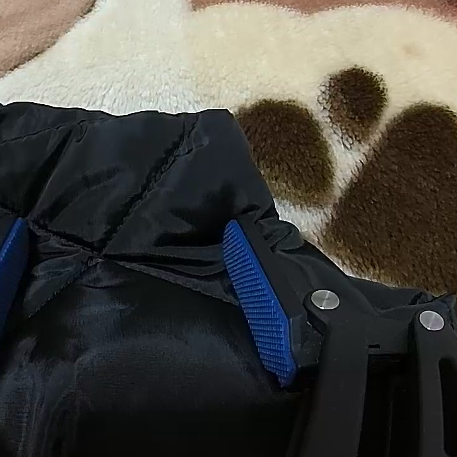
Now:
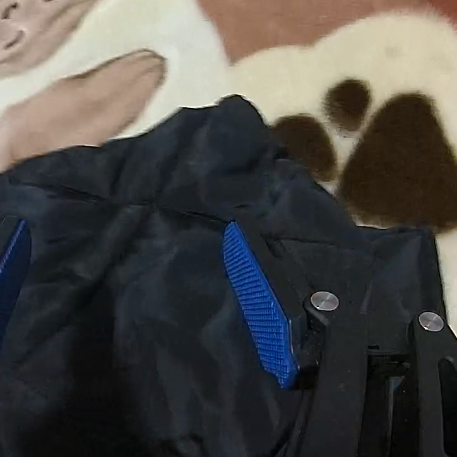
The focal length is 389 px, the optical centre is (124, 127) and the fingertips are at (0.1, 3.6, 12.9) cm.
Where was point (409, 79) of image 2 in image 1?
[434, 90]
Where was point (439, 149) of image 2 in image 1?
out of view
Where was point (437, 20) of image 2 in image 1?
out of view
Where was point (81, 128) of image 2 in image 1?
out of view
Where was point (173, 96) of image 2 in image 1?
[103, 31]
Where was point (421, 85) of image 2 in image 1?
[448, 100]
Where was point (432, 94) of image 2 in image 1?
out of view
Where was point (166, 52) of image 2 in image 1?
out of view
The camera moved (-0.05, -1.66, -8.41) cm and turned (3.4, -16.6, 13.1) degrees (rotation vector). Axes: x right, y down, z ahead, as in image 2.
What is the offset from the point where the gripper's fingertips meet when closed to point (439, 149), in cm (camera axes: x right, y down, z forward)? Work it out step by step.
In image 1: out of view, so can't triangulate
Estimated depth ≈ 14.1 cm
Right of the camera ≈ 15.0 cm
Down from the camera ≈ 1.0 cm
Offset = (right, down, depth) - fingertips = (15.0, 1.0, 14.1) - (0.1, 3.6, 12.9) = (14.9, -2.6, 1.2) cm
Is that point where the fingertips would close? no
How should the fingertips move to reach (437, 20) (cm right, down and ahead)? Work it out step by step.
In image 1: out of view, so can't triangulate
Estimated depth ≈ 16.5 cm
Right of the camera ≈ 18.2 cm
Down from the camera ≈ -6.2 cm
Offset = (right, down, depth) - fingertips = (18.2, -6.2, 16.5) - (0.1, 3.6, 12.9) = (18.1, -9.8, 3.6) cm
Is that point where the fingertips would close? no
